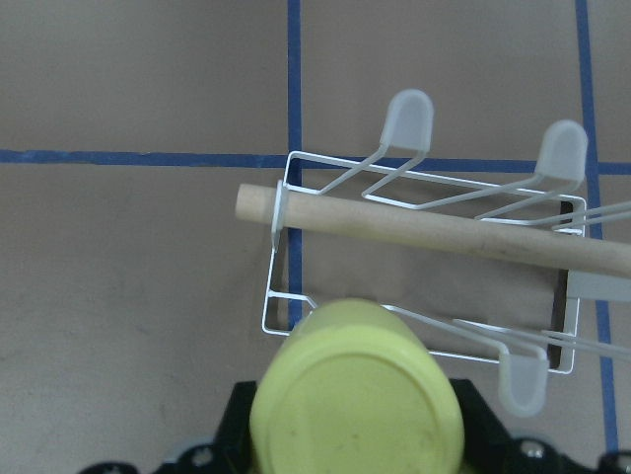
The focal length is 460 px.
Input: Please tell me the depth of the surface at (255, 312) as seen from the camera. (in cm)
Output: 33.2 centimeters
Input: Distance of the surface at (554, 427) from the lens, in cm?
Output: 33.9 centimeters
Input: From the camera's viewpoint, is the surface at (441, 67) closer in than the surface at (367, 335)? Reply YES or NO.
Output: NO
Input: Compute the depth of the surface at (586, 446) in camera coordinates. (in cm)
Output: 33.9 centimeters
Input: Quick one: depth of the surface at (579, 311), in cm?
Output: 34.6 centimeters
